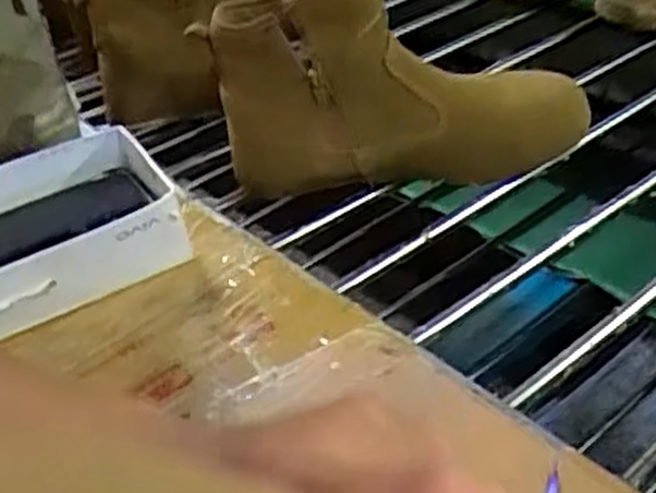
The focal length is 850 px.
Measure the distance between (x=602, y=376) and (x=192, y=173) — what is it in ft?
1.725

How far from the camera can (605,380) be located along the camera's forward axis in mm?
956

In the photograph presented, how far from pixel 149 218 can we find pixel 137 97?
0.280 metres

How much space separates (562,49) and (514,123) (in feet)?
0.786

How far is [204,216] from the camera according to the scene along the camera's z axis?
1.816 ft

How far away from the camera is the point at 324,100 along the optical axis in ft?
1.889

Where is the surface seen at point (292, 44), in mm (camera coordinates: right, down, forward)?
(-23, -133, 560)

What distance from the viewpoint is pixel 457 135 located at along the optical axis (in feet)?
2.015

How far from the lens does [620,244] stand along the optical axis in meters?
1.066

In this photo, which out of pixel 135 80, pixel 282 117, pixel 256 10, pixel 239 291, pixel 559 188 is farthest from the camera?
pixel 559 188

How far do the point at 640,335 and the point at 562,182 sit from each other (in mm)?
203

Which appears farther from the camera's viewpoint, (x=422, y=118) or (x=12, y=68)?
(x=422, y=118)

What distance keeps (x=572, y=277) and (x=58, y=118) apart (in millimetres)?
628

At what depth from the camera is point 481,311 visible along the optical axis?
0.960 m

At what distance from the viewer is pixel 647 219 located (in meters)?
1.034

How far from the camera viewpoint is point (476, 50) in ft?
2.892

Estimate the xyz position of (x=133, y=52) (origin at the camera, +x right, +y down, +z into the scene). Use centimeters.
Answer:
(-15.3, -15.3, 67.7)

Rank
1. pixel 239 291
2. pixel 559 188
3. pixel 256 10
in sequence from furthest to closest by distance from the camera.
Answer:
pixel 559 188
pixel 256 10
pixel 239 291

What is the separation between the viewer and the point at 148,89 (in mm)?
706

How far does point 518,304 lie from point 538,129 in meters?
0.399

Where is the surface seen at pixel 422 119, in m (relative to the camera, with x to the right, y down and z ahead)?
(0.067, -0.090, 0.602)

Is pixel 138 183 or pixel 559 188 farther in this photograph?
pixel 559 188
